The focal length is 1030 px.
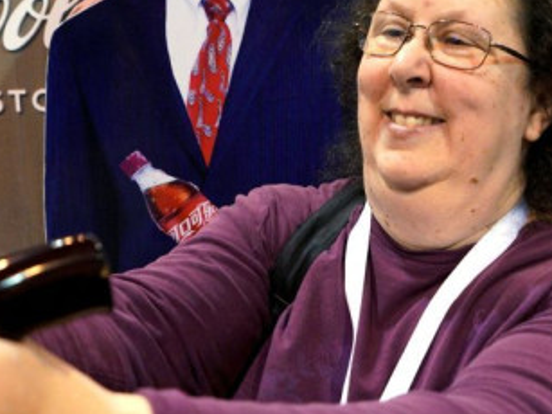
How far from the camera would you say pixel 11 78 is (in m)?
2.21

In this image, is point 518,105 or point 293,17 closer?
point 518,105

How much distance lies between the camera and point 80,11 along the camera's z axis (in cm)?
205

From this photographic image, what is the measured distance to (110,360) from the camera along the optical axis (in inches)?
42.7

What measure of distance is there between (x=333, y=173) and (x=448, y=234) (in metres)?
0.48

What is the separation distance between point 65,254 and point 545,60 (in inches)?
31.1

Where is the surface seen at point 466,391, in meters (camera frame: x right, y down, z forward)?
(0.14, 0.13, 0.76)

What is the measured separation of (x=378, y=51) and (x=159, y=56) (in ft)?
2.91

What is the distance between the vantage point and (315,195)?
1392mm

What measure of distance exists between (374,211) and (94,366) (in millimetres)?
367

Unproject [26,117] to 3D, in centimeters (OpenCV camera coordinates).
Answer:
(-55, -19, 223)

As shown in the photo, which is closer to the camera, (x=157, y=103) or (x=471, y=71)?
(x=471, y=71)

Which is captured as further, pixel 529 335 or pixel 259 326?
pixel 259 326

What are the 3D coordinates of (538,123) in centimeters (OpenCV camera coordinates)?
(31, -10, 126)

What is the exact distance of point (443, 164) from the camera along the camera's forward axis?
1146 millimetres

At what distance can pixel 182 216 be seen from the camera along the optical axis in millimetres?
2019

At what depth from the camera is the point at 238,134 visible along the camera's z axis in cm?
199

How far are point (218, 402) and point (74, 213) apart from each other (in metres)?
1.51

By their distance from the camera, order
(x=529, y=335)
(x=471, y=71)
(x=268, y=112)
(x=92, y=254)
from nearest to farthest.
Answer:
1. (x=92, y=254)
2. (x=529, y=335)
3. (x=471, y=71)
4. (x=268, y=112)

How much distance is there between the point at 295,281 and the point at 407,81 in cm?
27

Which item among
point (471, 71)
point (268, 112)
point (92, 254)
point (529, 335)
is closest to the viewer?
point (92, 254)

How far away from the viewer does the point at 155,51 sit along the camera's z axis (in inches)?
79.5

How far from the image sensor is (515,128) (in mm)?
1215
